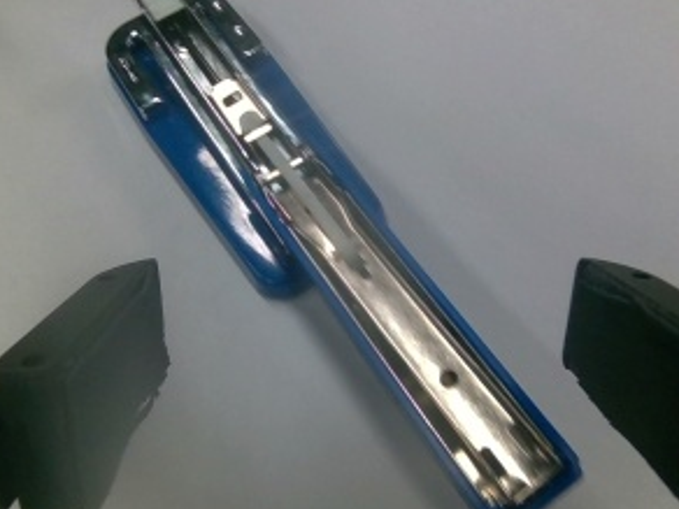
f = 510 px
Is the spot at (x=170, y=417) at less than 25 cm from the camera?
Yes

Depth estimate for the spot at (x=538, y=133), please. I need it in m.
The camera is 0.187 m from the spot at (x=538, y=133).

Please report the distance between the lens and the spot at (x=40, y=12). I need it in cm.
Depth: 22.5 cm.

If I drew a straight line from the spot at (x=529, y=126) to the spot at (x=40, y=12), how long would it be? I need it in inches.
Around 8.7 in.

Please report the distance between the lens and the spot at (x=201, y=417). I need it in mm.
Roughly 150 mm from the viewpoint.

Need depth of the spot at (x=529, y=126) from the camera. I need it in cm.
18.8 cm from the camera.

